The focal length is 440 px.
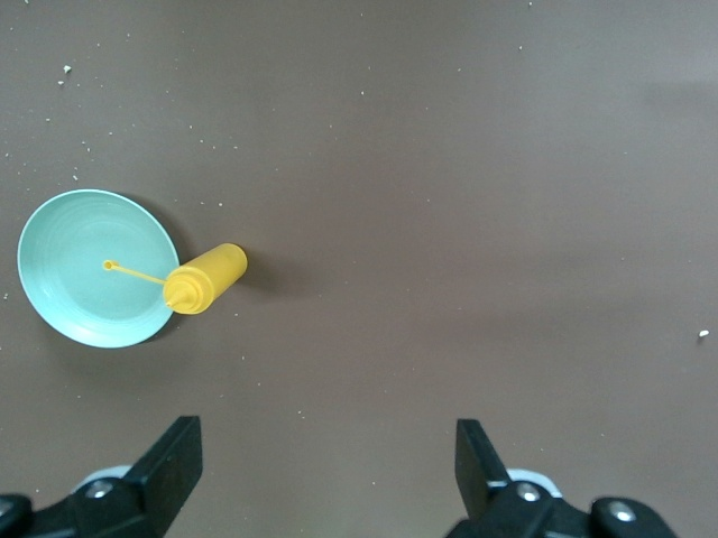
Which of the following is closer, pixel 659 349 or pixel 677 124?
pixel 677 124

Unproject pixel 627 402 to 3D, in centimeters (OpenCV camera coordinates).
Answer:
(36.3, 18.1, 58.8)

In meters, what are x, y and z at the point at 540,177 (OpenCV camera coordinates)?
(0.216, -0.113, 0.523)

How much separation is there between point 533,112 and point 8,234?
0.663 meters

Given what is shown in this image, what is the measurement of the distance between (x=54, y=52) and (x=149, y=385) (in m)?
0.423

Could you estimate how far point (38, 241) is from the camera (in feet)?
1.725

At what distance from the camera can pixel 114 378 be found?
58.5cm

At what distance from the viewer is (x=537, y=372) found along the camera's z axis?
1.900 feet

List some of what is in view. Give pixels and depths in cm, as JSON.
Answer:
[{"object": "mint-green plate", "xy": [67, 269], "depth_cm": 54.6}]

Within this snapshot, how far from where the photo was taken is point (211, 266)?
44.6 centimetres

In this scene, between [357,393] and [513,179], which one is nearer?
[513,179]

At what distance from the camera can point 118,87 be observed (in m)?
0.503

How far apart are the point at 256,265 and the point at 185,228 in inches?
3.86

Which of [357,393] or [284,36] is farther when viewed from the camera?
[357,393]

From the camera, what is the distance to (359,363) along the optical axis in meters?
0.577

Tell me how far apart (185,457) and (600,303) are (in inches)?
21.93

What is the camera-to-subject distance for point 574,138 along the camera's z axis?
51.3cm

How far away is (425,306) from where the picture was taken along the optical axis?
55.9cm
